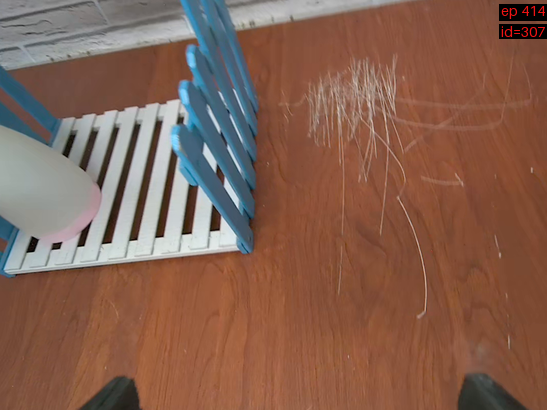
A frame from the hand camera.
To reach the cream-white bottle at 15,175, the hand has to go left.
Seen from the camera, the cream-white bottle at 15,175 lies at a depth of 33.1 centimetres.
